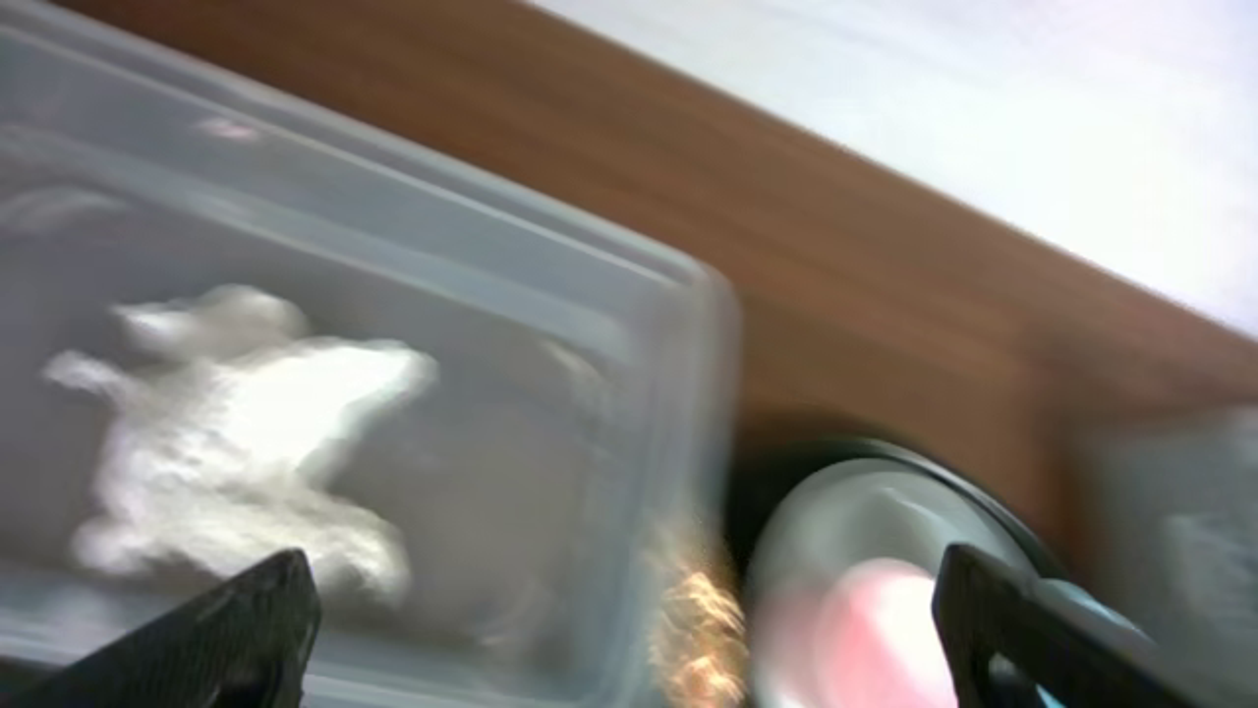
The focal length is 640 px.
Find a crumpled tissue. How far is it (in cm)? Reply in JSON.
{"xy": [234, 441], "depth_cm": 24.3}
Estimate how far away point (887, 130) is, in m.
0.46
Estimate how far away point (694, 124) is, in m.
0.44
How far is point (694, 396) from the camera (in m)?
0.25
